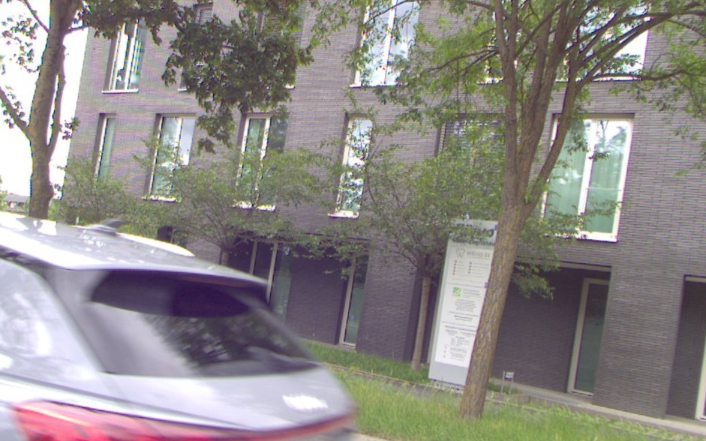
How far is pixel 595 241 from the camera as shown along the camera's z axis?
17.1 meters

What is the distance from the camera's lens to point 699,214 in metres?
16.4

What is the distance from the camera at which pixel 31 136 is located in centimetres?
1157

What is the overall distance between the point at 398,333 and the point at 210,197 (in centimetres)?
572

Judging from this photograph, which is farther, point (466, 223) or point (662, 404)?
point (662, 404)

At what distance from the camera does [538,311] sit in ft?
61.9

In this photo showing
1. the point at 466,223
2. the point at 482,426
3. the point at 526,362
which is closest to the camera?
the point at 482,426

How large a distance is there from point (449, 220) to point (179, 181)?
290 inches

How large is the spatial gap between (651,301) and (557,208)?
3396 millimetres

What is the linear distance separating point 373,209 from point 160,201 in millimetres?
7256

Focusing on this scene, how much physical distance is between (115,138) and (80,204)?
5.04 metres

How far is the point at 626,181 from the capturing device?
17.3 m

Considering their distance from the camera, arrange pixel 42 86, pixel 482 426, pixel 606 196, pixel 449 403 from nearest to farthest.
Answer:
pixel 482 426, pixel 449 403, pixel 42 86, pixel 606 196

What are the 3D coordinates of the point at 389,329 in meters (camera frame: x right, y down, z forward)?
(0.86, 2.67, 18.96)

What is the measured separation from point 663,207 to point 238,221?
29.4ft

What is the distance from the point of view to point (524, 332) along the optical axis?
1890 cm

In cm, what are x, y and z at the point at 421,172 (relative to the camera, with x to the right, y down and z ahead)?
(140, -99, 1661)

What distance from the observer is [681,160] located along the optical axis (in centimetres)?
1672

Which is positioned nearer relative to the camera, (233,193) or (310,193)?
(310,193)

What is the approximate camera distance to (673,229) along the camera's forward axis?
16.5m

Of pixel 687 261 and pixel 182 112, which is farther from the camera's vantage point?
pixel 182 112

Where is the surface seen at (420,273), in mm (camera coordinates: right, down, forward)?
(1630, 1301, 19109)

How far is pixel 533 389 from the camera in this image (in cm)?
1762
